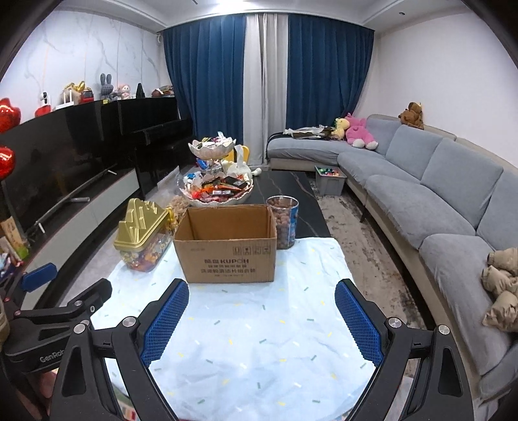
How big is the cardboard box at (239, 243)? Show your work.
Real size: about 22.5 cm
Edge pixels: (174, 245), (276, 243)
Size in pixels = sqrt((276 - 174)^2 + (245 - 243)^2) = 102 px
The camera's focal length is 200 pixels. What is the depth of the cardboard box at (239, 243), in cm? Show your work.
Depth = focal length * real size / size in pixels = 200 * 22.5 / 102 = 44.1 cm
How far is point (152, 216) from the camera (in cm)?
55.0
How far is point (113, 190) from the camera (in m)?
1.30
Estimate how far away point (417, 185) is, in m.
1.14
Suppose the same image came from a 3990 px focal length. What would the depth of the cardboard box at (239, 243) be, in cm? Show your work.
Depth = focal length * real size / size in pixels = 3990 * 22.5 / 102 = 880.1 cm
